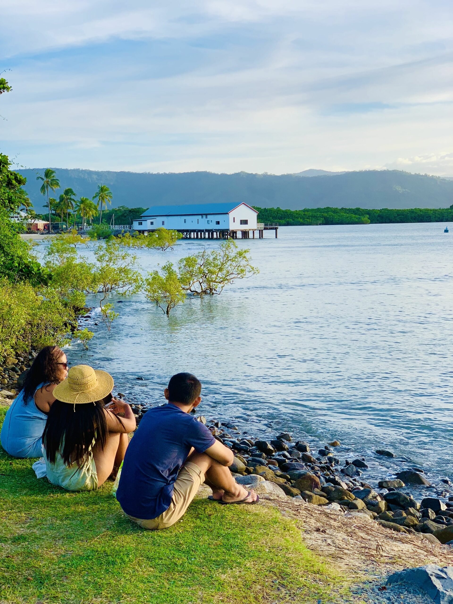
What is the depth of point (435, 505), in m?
7.262
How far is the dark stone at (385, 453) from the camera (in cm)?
978.1
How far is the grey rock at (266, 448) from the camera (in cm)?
955.5
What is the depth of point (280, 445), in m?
9.844
